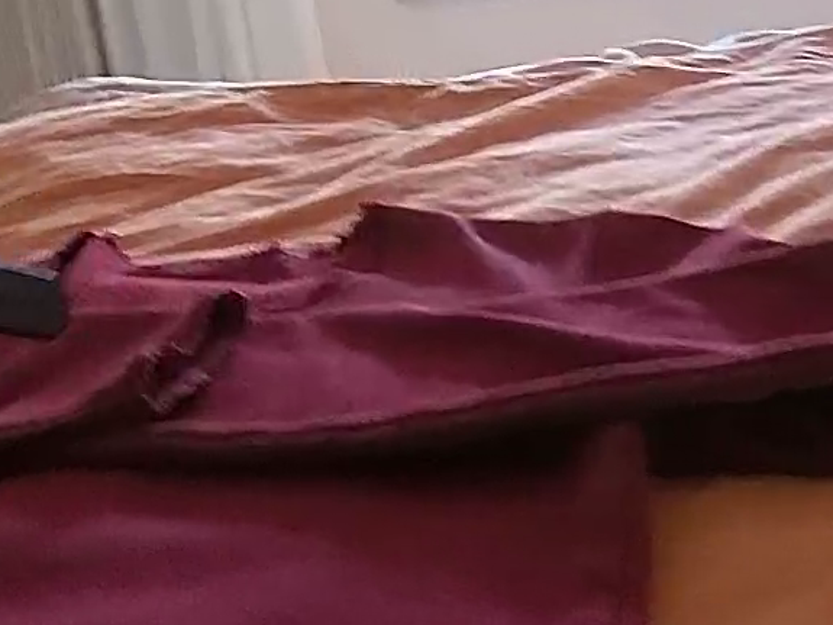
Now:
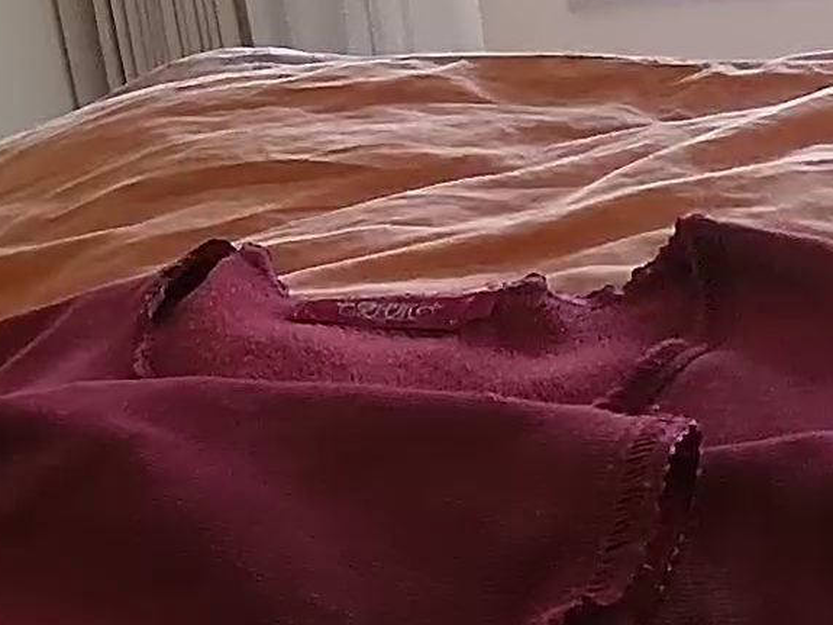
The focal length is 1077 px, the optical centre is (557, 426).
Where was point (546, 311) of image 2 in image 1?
[279, 261]
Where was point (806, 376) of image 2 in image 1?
[412, 290]
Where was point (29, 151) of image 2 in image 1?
out of view
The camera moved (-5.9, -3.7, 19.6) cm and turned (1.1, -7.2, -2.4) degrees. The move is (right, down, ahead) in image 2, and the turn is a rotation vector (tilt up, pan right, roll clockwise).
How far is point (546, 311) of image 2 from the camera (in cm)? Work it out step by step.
Match in image 1: (279, 261)
Lens distortion: too large to triangulate
Estimated depth ~ 29.3 cm
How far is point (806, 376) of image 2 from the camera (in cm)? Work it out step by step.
Match in image 1: (412, 290)
Lens distortion: small
Without the rotation = (412, 290) rotated by (-1.1, 7.2, 2.4) degrees = (554, 309)
Disparity in x = 554 - 806 = -252 px
Pixels from centre = 554 - 557 = -3 px
Depth = (focal length * move right - pixels from centre * move ahead) / disparity = (1077 * (-5.9) - (-3) * 19.6) / (-252) = (-6354.3 - (-58.8)) / (-252) = -6295.5 / (-252) = 25.0 cm
